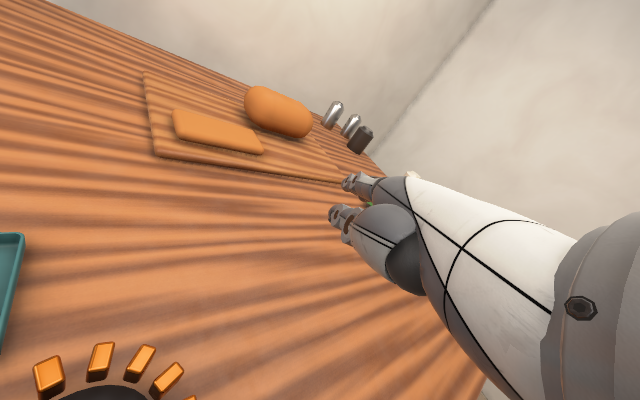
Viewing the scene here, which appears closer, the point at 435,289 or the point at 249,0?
the point at 435,289

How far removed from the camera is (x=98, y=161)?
0.409 metres

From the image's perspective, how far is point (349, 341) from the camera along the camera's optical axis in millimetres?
416

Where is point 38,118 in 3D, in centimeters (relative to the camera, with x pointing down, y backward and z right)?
(-14.0, -40.7, -48.5)

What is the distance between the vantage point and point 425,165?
200.0 centimetres

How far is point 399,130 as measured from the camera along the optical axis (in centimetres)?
218.6

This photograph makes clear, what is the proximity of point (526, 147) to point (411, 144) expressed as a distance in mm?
786

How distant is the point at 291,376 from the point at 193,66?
1.121 m

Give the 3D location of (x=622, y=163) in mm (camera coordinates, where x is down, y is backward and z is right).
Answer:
(-195, -1258, 1612)

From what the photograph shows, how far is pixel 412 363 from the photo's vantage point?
456mm

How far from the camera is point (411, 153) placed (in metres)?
2.093

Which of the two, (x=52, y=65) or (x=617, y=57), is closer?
(x=52, y=65)

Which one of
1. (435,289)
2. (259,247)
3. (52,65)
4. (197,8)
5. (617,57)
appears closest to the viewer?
(435,289)

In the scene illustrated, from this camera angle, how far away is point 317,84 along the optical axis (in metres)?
1.537

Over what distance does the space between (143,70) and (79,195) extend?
0.568 m

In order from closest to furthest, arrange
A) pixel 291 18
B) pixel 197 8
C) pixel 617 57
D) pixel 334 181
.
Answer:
pixel 334 181
pixel 197 8
pixel 291 18
pixel 617 57

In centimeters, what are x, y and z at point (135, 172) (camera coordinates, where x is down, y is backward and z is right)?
(-5.0, -43.3, -33.9)

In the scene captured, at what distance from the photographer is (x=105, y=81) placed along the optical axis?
0.581 metres

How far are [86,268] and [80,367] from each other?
4.44 inches

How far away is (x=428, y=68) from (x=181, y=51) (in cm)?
176.7

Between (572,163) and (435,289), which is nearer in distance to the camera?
(435,289)

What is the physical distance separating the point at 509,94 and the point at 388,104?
81.6 cm

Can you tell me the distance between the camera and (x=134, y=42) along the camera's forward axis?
83.0 cm
